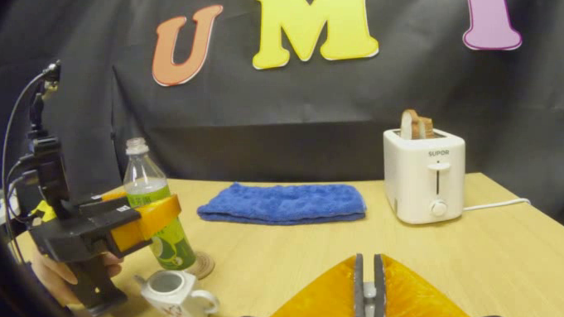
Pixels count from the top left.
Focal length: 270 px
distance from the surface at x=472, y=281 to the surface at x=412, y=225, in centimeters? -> About 18.3 cm.
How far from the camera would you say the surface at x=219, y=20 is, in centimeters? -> About 74.7 cm.
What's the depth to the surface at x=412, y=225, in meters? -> About 0.401 m.
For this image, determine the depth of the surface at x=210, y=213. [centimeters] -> About 55.2 cm.
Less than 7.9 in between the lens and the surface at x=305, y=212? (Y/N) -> N.
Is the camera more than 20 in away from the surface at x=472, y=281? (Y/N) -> N.
